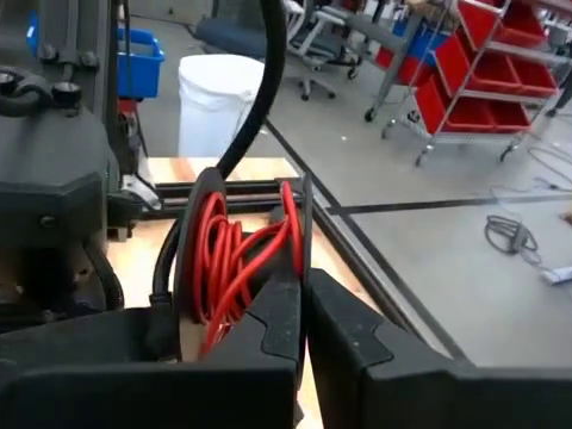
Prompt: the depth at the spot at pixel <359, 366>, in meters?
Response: around 0.06 metres

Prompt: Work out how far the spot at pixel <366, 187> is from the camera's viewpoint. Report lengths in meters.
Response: around 2.53 metres

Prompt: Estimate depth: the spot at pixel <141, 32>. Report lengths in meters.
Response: around 1.96 metres

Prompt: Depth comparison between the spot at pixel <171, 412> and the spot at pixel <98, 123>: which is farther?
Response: the spot at pixel <98, 123>

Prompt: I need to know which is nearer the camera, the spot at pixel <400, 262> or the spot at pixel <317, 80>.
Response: the spot at pixel <400, 262>

